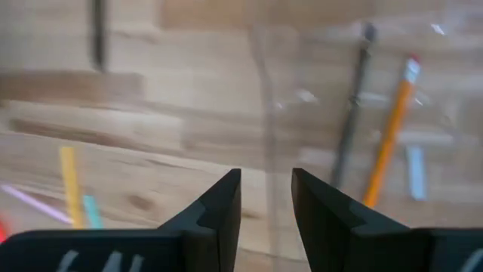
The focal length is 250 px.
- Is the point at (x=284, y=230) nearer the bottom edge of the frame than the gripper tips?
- Yes.
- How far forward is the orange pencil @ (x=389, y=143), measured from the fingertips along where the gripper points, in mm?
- Approximately 94mm.
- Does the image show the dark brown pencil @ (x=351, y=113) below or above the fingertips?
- In the image, the dark brown pencil @ (x=351, y=113) is above the fingertips.
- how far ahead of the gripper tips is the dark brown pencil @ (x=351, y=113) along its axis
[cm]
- Roughly 10.7cm ahead of the tips.
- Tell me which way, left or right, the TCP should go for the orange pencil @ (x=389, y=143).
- Should be right.
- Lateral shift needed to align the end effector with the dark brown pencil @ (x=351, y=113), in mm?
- Estimate: 79mm to the right.
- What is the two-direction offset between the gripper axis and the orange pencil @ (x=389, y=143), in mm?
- The gripper should go 110mm to the right and 22mm down.
